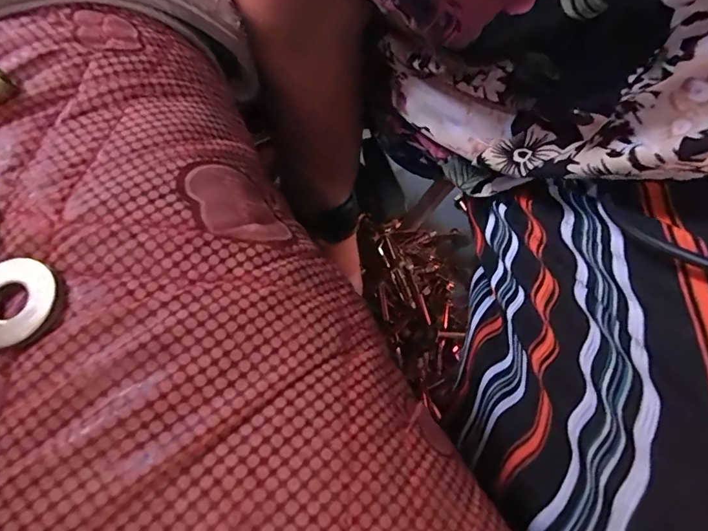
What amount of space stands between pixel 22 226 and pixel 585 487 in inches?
7.71

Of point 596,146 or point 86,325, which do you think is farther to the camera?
point 596,146

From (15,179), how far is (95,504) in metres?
0.10

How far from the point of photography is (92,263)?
130 mm

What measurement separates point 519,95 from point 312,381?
0.577 ft

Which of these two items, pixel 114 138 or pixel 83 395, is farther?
pixel 114 138

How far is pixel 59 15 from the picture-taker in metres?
0.17

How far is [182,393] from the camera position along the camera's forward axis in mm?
117

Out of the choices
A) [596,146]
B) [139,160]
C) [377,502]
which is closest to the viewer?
[377,502]

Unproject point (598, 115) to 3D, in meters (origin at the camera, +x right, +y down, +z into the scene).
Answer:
(0.107, -0.065, 0.195)

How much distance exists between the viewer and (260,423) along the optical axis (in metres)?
0.12

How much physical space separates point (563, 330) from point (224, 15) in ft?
0.74

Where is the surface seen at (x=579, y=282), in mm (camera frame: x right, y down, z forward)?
(106, 8, 212)

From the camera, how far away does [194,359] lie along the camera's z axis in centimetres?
12.1

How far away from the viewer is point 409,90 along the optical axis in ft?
0.90

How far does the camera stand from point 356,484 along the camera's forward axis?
0.373 feet

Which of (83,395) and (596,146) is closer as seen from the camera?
(83,395)

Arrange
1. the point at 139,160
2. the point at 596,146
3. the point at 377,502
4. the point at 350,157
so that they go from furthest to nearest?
1. the point at 350,157
2. the point at 596,146
3. the point at 139,160
4. the point at 377,502

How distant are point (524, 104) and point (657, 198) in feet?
0.25

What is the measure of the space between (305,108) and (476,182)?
128 mm

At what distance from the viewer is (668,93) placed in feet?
0.57

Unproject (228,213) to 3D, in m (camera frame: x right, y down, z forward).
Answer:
(-0.040, -0.017, 0.146)

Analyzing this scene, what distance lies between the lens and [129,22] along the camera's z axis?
0.18m
